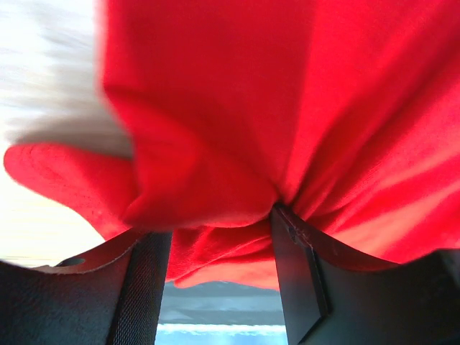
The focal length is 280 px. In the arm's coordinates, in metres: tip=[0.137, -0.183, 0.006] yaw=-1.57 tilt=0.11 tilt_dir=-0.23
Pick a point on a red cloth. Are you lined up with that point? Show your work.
Red cloth: at (318, 106)
Going straight down, the gripper lands at: (224, 208)
Gap right in the picture ~ 0.036 m
Gap up in the picture ~ 0.061 m
Picture right, in the arm's axes = (cos(yaw), sin(yaw)) = (cos(-1.57), sin(-1.57)) = (0.001, -1.000)
Picture up, in the arm's axes = (-sin(yaw), cos(yaw)) = (1.000, 0.001)
Move = gap right * picture right + gap up * picture up = 0.036 * (0.001, -1.000) + 0.061 * (1.000, 0.001) = (0.061, -0.036) m
New position = tip + move = (0.137, -0.183) + (0.061, -0.036) = (0.198, -0.219) m
Distance to move = sqrt(0.061**2 + (-0.036)**2) = 0.071 m
Lined up (within 0.02 m)? 0.071 >= 0.02, so no
